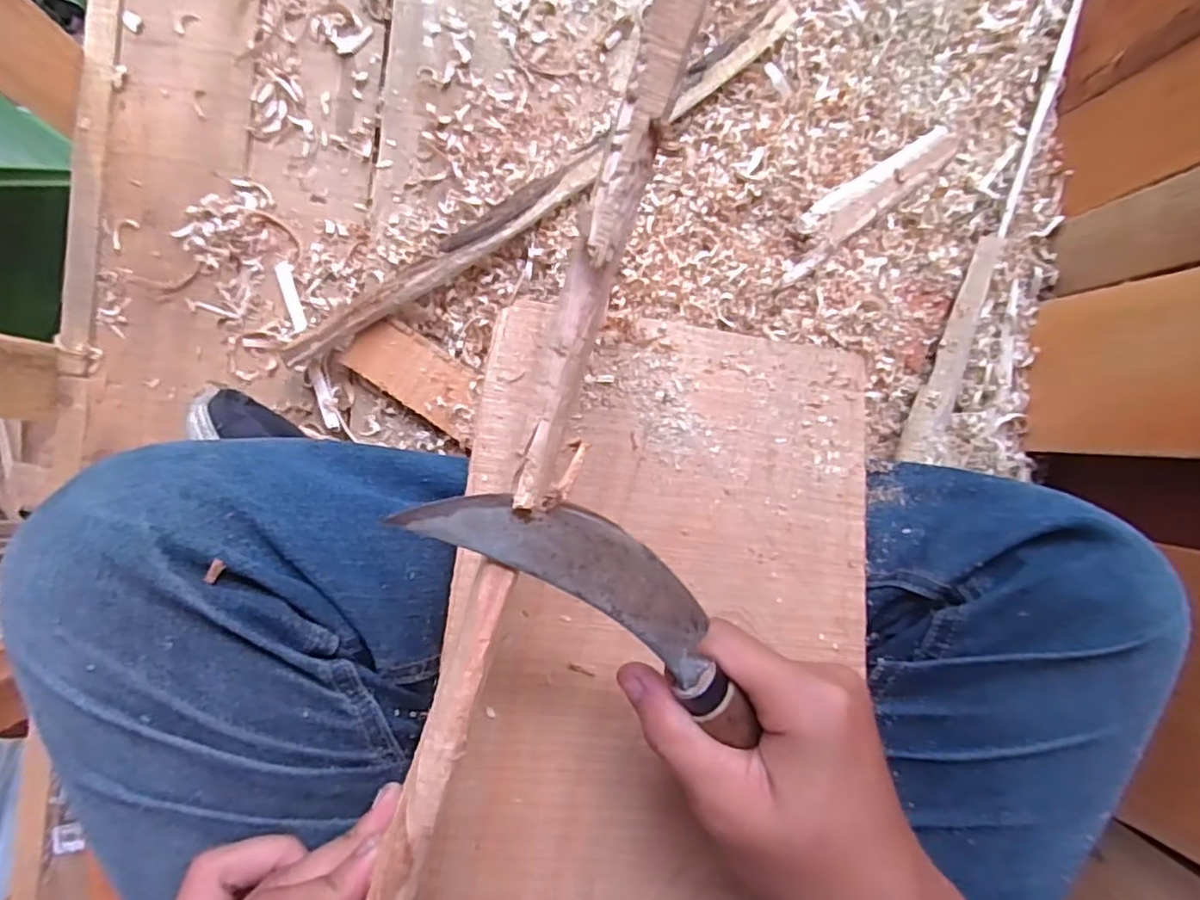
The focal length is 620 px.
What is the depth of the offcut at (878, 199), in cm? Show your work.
Opposite edges: (775, 286), (958, 141)
Physical span ~ 17.6 cm
Span in the image = sqrt((958 - 775)**2 + (286 - 141)**2) = 233 px
Distance = focal length * physical span / span in the image = 620 * 17.6 / 233 = 46.8 cm
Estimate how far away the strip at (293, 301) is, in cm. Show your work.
Opposite edges: (281, 261), (300, 332)
Physical span ~ 5.1 cm
Span in the image = sqrt((300 - 281)**2 + (332 - 261)**2) = 73 px
Distance = focal length * physical span / span in the image = 620 * 5.1 / 73 = 43.3 cm
